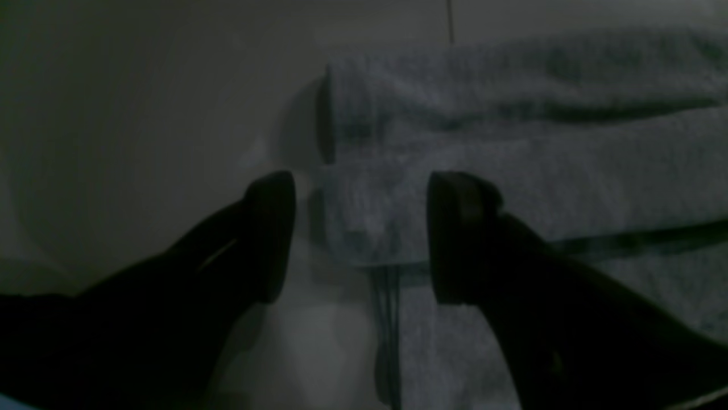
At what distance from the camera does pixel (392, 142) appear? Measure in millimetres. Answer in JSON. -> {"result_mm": 158}
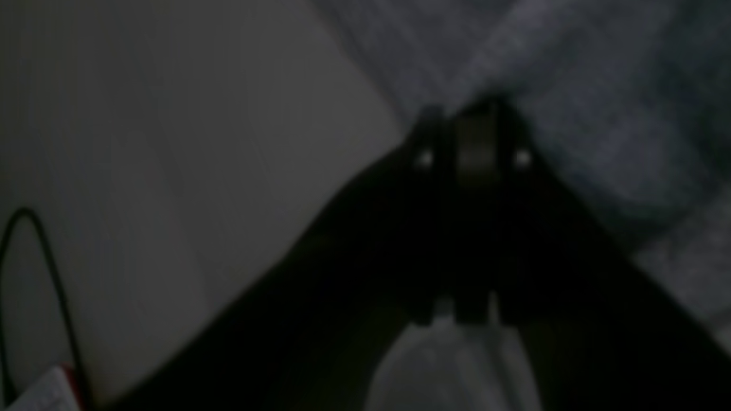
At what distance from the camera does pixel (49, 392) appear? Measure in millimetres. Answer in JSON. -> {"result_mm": 398}
